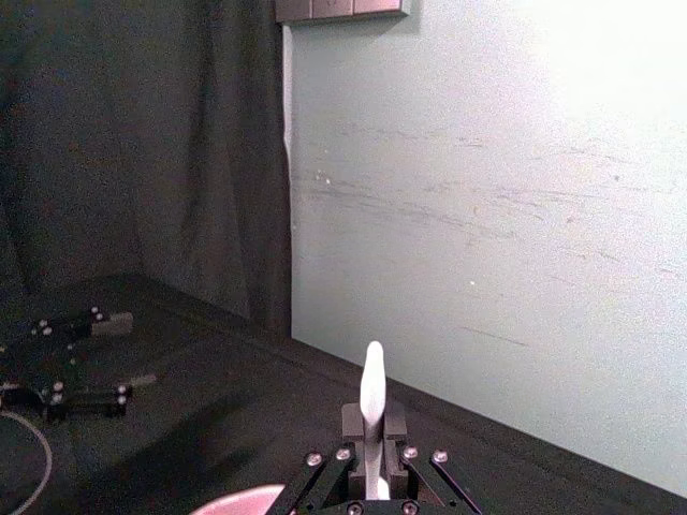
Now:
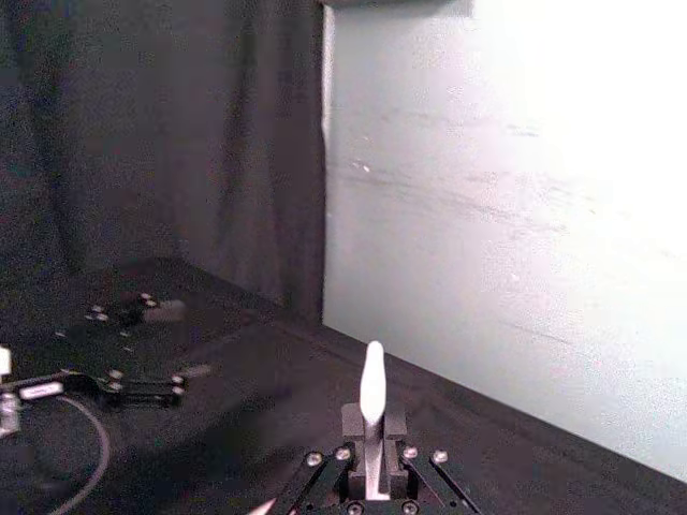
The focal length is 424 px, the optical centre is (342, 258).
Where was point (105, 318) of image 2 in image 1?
[50, 331]
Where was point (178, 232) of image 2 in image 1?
[141, 247]
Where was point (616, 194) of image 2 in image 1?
[561, 201]
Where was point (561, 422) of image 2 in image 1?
[522, 423]
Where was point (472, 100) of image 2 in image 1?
[425, 113]
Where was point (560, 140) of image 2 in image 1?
[508, 150]
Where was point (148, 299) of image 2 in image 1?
[97, 313]
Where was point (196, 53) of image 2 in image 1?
[156, 69]
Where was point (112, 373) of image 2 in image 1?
[54, 386]
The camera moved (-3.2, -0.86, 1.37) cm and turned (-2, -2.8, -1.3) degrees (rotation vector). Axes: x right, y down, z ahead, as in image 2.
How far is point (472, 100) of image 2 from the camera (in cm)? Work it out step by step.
Same point in image 1: (425, 113)
Lens distortion: small
With the camera's turn undone = (425, 113) rotated by (2, 2.8, 1.3) degrees = (451, 97)
Shift in x = 451 - 472 = -21 px
Pixels from centre = 451 - 342 = 109 px
Depth = (focal length * move right - pixels from centre * move ahead) / shift = (424 * (-3.2) - 109 * 1.37) / (-21) = (-1356.8 - 149.33) / (-21) = -1506.13 / (-21) = 71.7 cm
